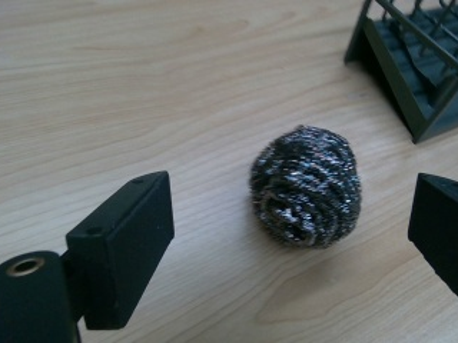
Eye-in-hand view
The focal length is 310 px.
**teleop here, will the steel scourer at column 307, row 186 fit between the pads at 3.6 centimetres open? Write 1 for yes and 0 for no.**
0

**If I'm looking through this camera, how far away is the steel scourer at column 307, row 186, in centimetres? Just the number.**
13.4

